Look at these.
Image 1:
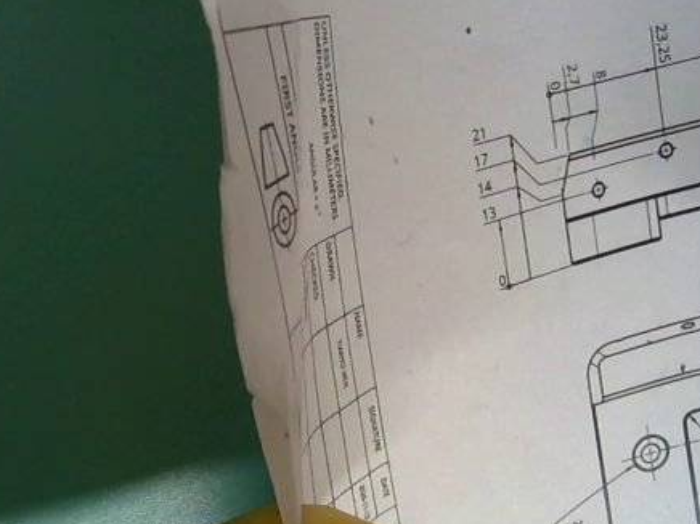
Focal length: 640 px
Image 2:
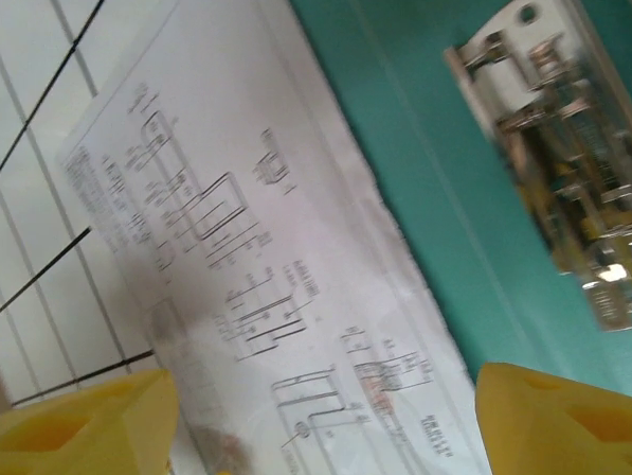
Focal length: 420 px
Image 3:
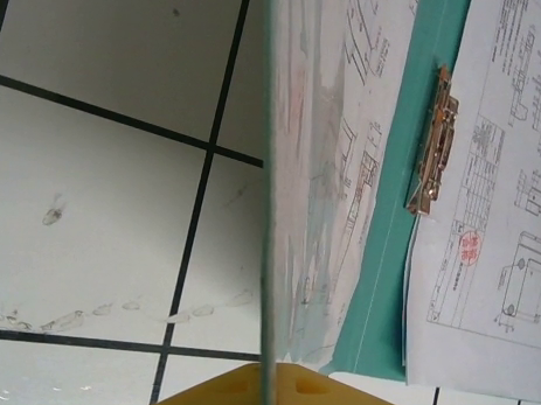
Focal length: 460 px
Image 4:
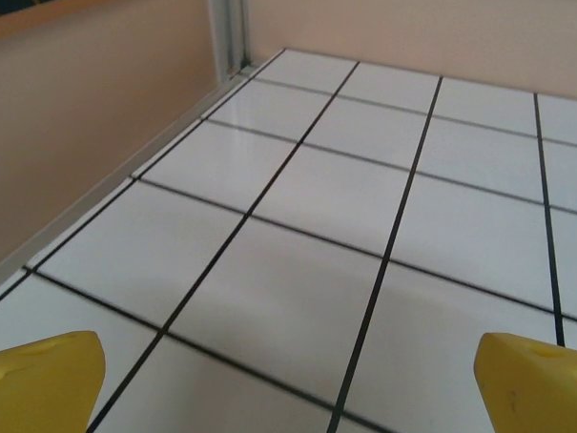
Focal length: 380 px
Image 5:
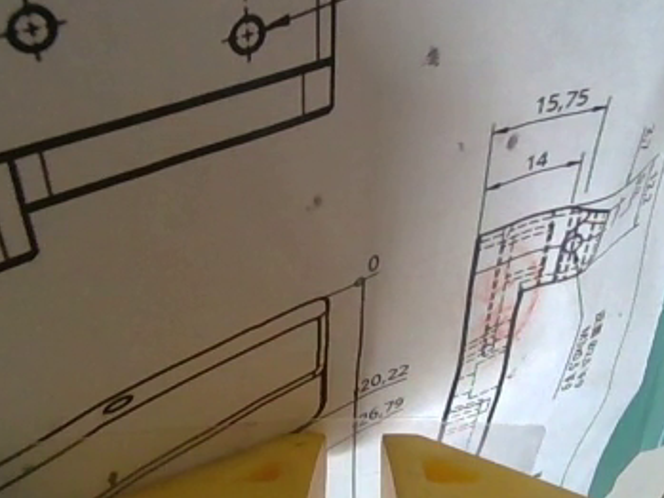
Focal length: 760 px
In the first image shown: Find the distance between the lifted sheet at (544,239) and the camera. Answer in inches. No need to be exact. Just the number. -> 5
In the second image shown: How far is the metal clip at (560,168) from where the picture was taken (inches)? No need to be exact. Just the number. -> 5
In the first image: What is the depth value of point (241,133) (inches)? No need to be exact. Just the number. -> 4
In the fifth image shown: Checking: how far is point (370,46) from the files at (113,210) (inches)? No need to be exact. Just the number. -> 1
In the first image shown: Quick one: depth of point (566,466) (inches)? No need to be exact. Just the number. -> 5
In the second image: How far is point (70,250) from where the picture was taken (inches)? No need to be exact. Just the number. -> 13
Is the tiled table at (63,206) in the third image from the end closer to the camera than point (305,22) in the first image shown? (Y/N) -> N
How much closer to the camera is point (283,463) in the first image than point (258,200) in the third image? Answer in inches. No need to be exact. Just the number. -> 6
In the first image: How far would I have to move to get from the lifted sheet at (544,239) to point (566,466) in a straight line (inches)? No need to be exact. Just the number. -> 2
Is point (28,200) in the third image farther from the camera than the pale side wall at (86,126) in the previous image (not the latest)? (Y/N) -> N
